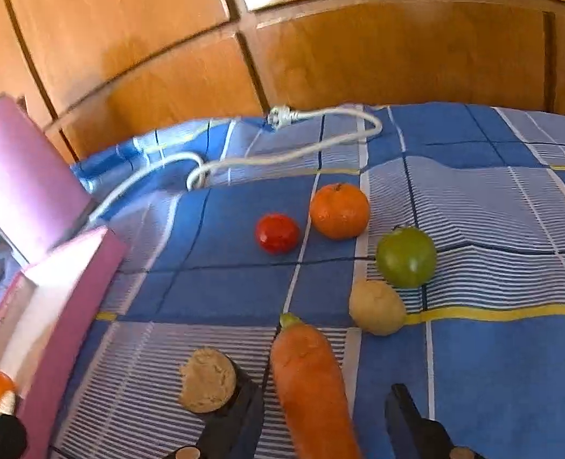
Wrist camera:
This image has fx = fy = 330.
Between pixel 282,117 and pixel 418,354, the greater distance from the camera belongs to pixel 282,117.
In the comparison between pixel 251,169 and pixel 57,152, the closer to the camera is pixel 251,169.
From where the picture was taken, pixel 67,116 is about 49 cm away.
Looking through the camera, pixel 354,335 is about 16 cm away.
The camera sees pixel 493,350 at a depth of 12 cm.
